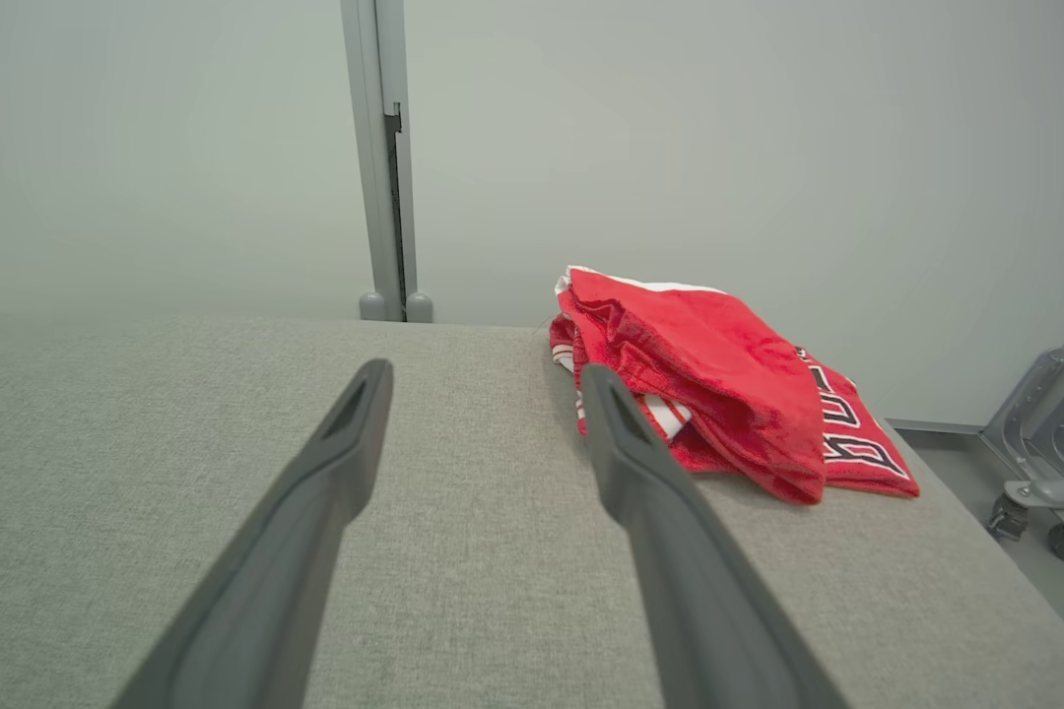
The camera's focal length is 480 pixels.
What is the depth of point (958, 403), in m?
0.762
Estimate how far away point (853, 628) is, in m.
0.216
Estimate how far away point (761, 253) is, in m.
0.649
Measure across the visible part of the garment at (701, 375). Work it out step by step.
True size ≈ 22.4 cm
Opposite edges: (566, 275), (853, 488)
Size in the image = √((853 − 566)² + (488 − 275)²) = 357 px
